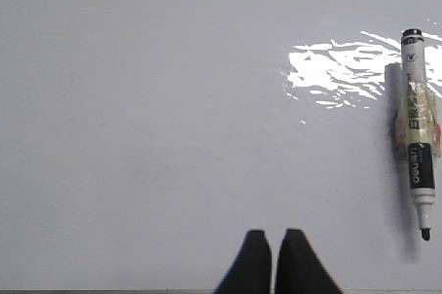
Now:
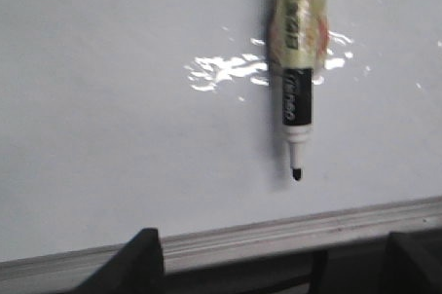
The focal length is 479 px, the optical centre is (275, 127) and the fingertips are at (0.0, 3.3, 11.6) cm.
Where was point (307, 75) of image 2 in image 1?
[427, 149]
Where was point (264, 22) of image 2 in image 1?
[390, 124]
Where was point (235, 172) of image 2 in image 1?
[371, 238]
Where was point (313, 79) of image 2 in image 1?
[433, 155]
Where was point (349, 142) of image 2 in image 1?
out of view
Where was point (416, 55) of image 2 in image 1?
out of view
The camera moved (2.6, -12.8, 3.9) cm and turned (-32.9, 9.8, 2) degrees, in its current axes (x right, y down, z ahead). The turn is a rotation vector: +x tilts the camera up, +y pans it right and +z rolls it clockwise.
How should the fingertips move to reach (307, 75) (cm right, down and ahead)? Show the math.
Same point in image 1: (427, 149)
Lens distortion: small
With the camera's turn undone = (427, 149) rotated by (32.9, -9.8, -2) degrees = (350, -153)
Disparity in y = -153 - 75 = -228 px
Pixels from centre = -153 - 127 = -280 px
Depth = (focal length × move down - pixels from centre × move ahead) / disparity = (479 × (-12.8) - (-280) × 3.9) / (-228) = (-6131.2 - (-1092)) / (-228) = -5039.2 / (-228) = 22.1 cm
Right of the camera = (x - centre x) × depth / focal length = (307 - 275) × 22.1 / 479 = 1.5 cm
Down from the camera = (y - centre y) × depth / focal length = (75 - 127) × 22.1 / 479 = -2.4 cm
Offset = (right, down, depth) - fingertips = (1.5, -2.4, 22.1) - (0.0, 3.3, 11.6) = (1.5, -5.7, 10.5) cm
If I closed now, would that point be between the fingertips? no
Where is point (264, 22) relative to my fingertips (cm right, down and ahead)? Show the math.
Same point in image 1: (390, 124)
Lens distortion: small
With the camera's turn undone = (390, 124) rotated by (32.9, -9.8, -2) degrees = (312, -187)
Disparity in y = -187 - 22 = -209 px
Pixels from centre = -187 - 127 = -314 px
Depth = (focal length × move down - pixels from centre × move ahead) / disparity = (479 × (-12.8) - (-314) × 3.9) / (-209) = (-6131.2 - (-1224.6)) / (-209) = -4906.6 / (-209) = 23.5 cm
Right of the camera = (x - centre x) × depth / focal length = (264 - 275) × 23.5 / 479 = -0.5 cm
Down from the camera = (y - centre y) × depth / focal length = (22 - 127) × 23.5 / 479 = -5.2 cm
Offset = (right, down, depth) - fingertips = (-0.5, -5.2, 23.5) - (0.0, 3.3, 11.6) = (-0.5, -8.5, 11.9) cm
If I closed now, would that point be between the fingertips? no
